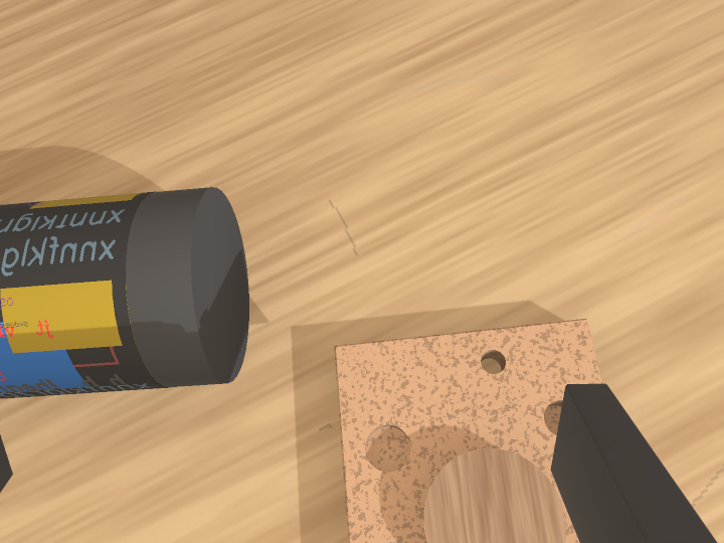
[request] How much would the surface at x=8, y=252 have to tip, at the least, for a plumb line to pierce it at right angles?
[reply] Roughly 2 degrees.
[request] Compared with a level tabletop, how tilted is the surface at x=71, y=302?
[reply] Roughly 27 degrees.
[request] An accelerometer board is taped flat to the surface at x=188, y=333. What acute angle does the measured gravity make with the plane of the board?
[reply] Roughly 43 degrees.
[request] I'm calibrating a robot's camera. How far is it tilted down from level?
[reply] Roughly 68 degrees.
